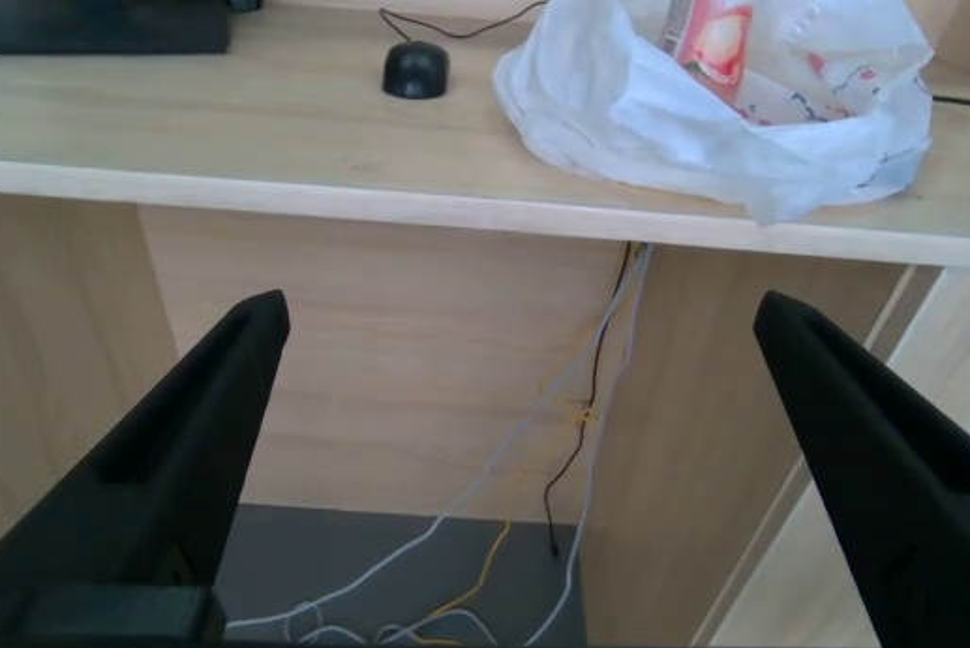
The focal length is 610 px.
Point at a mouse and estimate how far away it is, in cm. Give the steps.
Location: (417, 59)
Opposite edges: (385, 70), (449, 70)
Apparent size = 449 - 385 = 64 px
Physical size ~ 4.9 cm
Distance from the camera = focal length * physical size / apparent size = 610 * 4.9 / 64 = 46.7 cm
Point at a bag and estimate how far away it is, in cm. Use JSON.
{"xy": [817, 143], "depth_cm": 30.6}
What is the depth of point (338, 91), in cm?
46.1
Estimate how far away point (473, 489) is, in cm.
117.1
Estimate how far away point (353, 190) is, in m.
0.324
